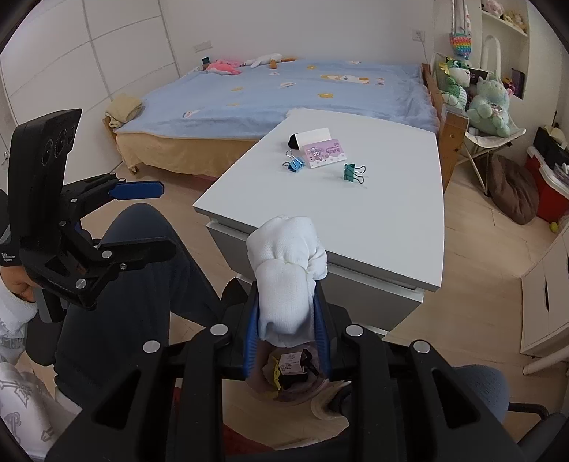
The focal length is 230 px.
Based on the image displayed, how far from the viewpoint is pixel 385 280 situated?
0.817 ft

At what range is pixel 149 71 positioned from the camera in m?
1.529

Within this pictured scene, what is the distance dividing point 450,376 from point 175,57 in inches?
111.29

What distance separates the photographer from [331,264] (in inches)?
10.92

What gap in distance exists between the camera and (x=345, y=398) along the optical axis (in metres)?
0.361

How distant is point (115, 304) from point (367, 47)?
1762 mm

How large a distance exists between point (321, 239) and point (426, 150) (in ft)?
0.974

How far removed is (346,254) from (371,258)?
28mm

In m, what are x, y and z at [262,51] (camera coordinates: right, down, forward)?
(-0.179, -1.477, 1.417)

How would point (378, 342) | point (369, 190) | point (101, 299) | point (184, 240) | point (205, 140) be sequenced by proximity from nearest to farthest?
point (378, 342), point (101, 299), point (369, 190), point (205, 140), point (184, 240)

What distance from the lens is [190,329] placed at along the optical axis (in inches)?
26.60

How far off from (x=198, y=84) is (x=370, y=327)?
66.44 inches

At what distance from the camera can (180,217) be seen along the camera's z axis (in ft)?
3.452

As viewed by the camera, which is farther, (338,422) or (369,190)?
(338,422)

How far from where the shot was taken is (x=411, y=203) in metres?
0.268

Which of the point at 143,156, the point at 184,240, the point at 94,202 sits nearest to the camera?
the point at 94,202

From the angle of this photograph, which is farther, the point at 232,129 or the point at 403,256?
the point at 232,129

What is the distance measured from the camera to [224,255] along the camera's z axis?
0.420 meters

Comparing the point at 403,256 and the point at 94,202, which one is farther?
the point at 403,256

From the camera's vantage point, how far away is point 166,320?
300 millimetres

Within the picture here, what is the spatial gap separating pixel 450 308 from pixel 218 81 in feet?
6.113

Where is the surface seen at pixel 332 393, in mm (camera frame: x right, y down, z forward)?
(119, 407, 448)

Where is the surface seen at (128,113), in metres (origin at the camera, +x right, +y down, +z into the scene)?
(-1.022, -0.776, 1.070)
